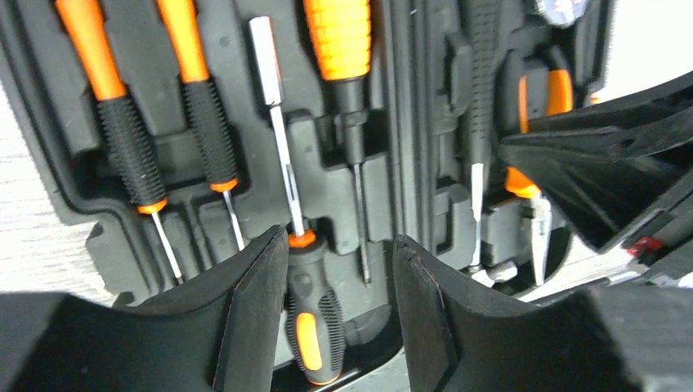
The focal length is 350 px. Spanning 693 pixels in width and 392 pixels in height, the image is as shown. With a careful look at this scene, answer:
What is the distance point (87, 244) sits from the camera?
0.133 m

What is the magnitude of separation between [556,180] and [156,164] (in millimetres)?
199

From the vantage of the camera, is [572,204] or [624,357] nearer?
[624,357]

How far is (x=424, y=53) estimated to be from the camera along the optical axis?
17.3 cm

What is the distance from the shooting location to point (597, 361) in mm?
34

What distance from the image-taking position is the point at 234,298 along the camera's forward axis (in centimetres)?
7.7

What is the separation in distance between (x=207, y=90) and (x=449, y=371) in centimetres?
12.8

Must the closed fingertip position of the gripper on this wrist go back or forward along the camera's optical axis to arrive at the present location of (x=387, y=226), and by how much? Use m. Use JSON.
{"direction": "forward", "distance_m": 0.050}

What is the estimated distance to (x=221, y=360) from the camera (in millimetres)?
68

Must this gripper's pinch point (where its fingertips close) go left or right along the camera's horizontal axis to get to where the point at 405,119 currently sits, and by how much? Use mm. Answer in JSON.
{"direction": "right", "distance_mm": 32}

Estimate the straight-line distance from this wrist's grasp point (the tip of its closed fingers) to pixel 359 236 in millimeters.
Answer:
47

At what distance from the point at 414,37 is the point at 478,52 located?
51mm

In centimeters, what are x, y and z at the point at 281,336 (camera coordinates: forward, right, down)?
(19.2, -3.5, 7.6)

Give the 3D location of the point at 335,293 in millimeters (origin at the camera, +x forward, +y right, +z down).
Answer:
(211, -7, 58)

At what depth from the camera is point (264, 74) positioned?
0.146 metres

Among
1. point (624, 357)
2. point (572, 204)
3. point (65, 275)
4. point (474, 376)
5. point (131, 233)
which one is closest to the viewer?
point (624, 357)

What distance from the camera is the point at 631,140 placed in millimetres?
143

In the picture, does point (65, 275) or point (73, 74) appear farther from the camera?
point (65, 275)

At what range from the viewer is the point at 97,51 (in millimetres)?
120

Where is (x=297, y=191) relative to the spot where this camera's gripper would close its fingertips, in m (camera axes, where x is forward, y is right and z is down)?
(0.021, -0.020, -0.021)

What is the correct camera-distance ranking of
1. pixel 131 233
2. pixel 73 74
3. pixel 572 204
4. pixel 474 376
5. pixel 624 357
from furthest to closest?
pixel 572 204 → pixel 131 233 → pixel 73 74 → pixel 474 376 → pixel 624 357

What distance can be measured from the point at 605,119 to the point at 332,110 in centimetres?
13.6

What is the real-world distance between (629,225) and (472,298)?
0.420 ft

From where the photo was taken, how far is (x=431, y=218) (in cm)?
20.2

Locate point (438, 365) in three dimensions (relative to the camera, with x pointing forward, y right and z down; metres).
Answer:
(0.075, 0.020, 0.036)

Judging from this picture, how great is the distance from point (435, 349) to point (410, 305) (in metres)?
0.027

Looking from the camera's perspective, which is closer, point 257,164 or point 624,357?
point 624,357
